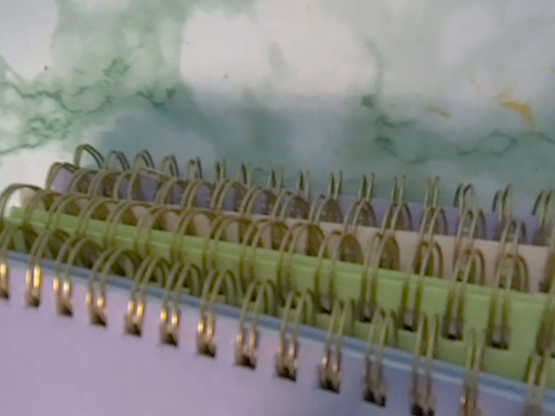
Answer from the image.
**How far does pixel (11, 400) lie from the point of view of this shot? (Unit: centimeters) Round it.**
Estimated at 14 centimeters.

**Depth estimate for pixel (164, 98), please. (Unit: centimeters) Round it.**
18 centimeters from the camera.

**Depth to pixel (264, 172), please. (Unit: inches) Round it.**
The depth is 6 inches.

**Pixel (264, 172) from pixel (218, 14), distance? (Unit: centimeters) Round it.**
roughly 4 centimeters

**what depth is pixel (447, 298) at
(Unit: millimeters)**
Estimated at 97 millimeters.

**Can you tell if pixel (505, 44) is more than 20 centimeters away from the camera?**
no

